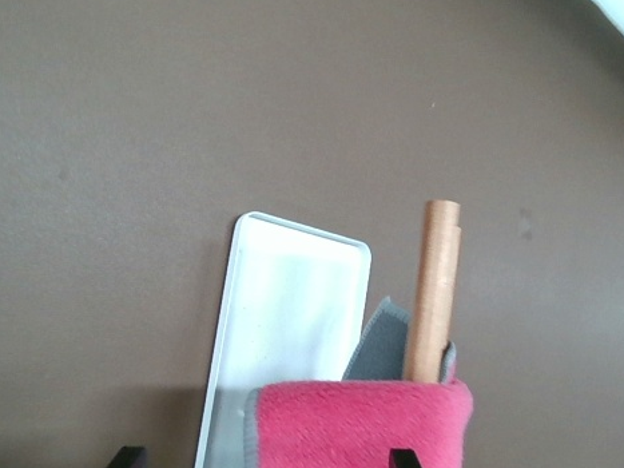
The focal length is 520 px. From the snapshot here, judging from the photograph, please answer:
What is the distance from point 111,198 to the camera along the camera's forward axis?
0.884 feet

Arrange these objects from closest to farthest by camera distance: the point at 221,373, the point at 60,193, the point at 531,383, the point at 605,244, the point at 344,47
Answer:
the point at 60,193, the point at 221,373, the point at 344,47, the point at 531,383, the point at 605,244

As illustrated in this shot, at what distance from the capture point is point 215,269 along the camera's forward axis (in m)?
0.304

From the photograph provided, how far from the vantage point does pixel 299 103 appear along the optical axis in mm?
348

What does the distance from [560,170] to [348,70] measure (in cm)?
29.5

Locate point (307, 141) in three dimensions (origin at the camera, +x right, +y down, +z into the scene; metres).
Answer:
(-0.003, -0.061, 0.350)

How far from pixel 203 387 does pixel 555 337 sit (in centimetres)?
39.3

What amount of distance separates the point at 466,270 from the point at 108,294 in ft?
0.988

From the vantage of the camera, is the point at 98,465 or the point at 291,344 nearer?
the point at 98,465

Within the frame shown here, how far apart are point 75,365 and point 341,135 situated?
22.5 cm

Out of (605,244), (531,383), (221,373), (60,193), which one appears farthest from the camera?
(605,244)

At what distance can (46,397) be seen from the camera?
0.799 feet

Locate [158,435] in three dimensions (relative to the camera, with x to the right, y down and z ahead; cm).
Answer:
(-8.5, 11.1, 27.6)

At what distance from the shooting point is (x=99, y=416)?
0.258 metres

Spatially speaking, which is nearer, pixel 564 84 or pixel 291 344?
pixel 291 344

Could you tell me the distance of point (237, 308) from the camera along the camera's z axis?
31.0 centimetres

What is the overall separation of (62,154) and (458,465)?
234 millimetres

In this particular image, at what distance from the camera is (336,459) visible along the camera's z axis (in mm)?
200

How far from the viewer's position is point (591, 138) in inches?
23.27

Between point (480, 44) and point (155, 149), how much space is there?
0.323 m

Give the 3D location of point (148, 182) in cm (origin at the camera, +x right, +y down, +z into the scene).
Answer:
(-8.9, -2.8, 28.3)

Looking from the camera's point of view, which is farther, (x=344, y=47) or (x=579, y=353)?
(x=579, y=353)

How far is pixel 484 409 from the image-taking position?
45.4 centimetres
